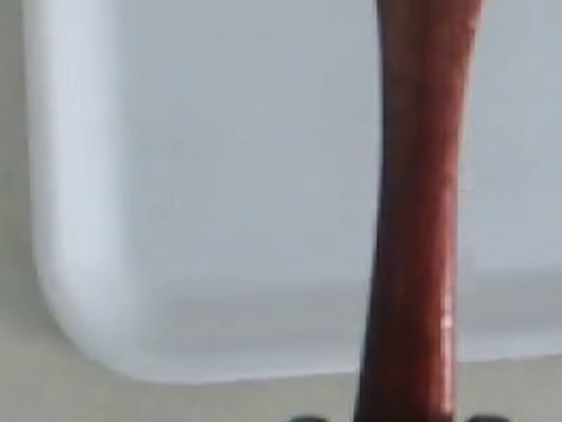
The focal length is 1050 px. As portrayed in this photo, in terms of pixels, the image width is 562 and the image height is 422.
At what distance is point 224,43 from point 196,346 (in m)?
0.07

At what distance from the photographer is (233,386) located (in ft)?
0.82

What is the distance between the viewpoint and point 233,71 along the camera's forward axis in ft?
0.84

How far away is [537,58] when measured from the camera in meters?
0.26

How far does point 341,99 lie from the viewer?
25.5 centimetres

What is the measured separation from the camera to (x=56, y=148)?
0.25 meters

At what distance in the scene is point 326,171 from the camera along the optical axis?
0.832 feet

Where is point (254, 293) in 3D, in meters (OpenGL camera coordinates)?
(-0.006, -0.019, -0.250)

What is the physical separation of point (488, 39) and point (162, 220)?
0.298ft

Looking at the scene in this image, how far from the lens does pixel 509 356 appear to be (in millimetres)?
250

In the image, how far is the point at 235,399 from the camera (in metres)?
0.25

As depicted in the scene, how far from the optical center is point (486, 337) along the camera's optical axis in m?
0.25

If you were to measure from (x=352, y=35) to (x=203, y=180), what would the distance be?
0.166 feet

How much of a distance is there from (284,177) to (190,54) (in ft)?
0.12

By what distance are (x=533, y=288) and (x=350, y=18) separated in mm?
80

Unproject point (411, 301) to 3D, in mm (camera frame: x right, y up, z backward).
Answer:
(13, -9, -107)

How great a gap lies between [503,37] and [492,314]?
0.225 ft

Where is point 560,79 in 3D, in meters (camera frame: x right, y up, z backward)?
(0.069, 0.033, -0.255)
